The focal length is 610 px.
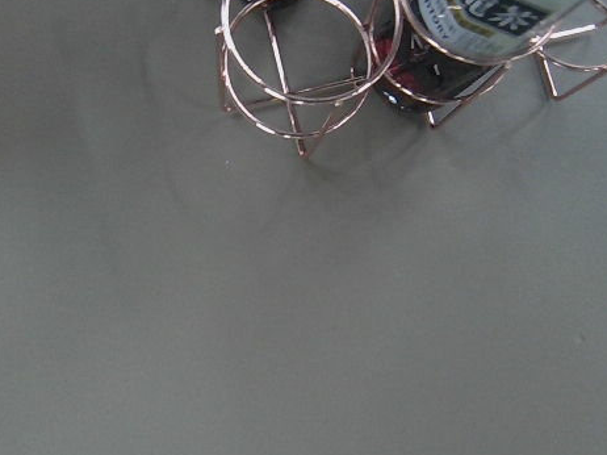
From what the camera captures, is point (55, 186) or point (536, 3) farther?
point (55, 186)

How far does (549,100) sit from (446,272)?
0.459 ft

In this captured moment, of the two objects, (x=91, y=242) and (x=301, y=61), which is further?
(x=301, y=61)

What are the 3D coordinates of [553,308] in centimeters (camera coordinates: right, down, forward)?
(16.3, 5.3, 40.8)

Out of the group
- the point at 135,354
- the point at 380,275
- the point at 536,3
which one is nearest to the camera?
the point at 536,3

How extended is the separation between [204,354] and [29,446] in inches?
4.61

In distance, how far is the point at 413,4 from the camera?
0.311 m

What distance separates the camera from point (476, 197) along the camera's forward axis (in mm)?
411

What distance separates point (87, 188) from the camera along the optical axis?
380 millimetres

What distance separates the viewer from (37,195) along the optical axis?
14.80 inches

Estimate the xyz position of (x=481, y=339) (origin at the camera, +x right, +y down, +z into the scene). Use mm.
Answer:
(114, 72, 399)

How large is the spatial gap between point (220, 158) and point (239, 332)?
0.112 meters

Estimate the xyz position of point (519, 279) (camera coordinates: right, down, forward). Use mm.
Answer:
(141, 34, 408)

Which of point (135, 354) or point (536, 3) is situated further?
point (135, 354)

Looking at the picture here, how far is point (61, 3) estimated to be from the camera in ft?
1.292

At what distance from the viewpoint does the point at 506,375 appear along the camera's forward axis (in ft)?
1.306

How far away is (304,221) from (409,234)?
6.9 cm

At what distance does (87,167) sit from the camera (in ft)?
1.253

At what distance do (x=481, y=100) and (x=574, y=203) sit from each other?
0.303ft

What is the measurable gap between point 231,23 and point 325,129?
91 millimetres

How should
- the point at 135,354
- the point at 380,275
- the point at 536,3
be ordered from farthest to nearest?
1. the point at 380,275
2. the point at 135,354
3. the point at 536,3

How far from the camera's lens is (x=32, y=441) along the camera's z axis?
0.357 m

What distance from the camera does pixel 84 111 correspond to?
38.6 centimetres
